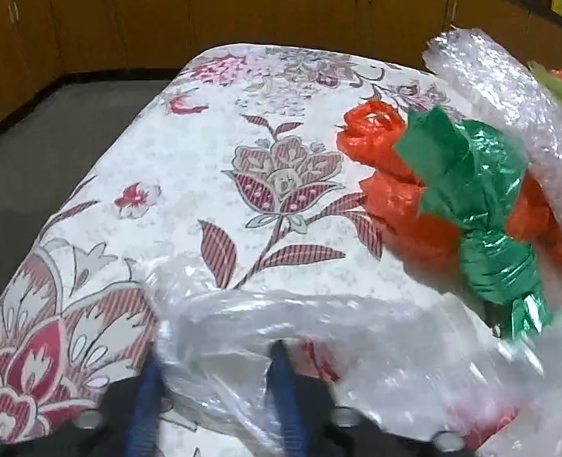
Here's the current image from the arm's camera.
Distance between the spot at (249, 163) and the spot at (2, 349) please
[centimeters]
16.9
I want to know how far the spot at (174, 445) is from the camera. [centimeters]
9.5
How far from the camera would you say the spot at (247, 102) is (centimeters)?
28.3
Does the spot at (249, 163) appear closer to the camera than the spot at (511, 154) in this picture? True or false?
False.
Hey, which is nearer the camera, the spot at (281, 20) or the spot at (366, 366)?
spot at (366, 366)
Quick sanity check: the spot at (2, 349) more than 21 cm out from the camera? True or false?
False.
